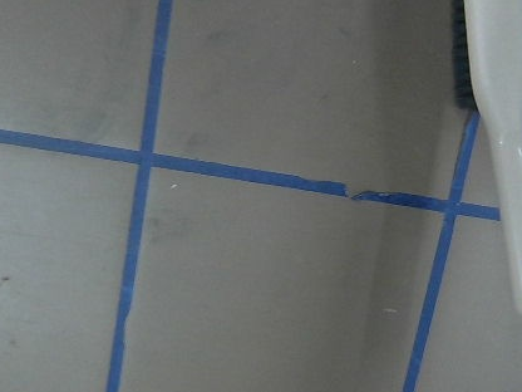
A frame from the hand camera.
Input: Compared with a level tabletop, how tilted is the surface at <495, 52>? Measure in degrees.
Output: 1°
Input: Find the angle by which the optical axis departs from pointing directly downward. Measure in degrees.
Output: 11°
